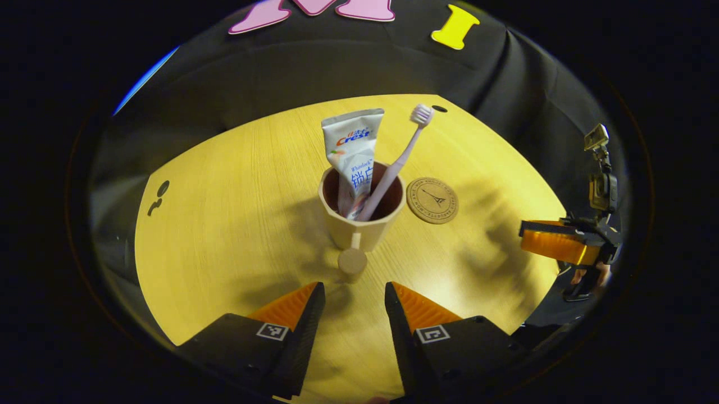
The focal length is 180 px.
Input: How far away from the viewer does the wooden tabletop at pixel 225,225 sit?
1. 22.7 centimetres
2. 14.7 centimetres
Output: 1. 22.7 centimetres
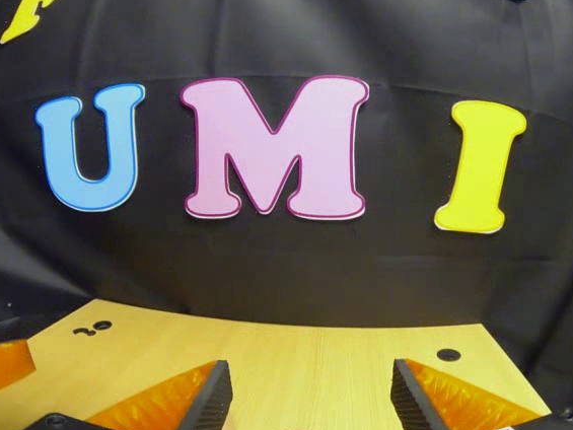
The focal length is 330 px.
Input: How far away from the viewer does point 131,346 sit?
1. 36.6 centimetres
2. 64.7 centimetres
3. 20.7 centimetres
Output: 2. 64.7 centimetres
